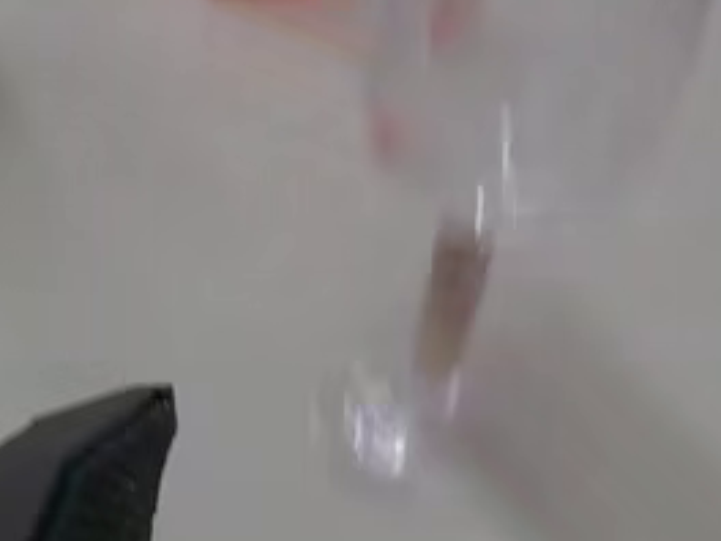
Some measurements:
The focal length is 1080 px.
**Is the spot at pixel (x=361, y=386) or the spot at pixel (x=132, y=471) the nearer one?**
the spot at pixel (x=132, y=471)

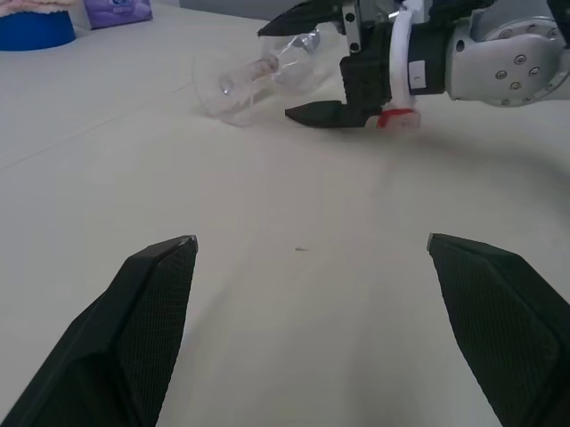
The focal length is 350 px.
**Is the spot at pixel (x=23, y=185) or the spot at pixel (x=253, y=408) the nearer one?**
the spot at pixel (x=253, y=408)

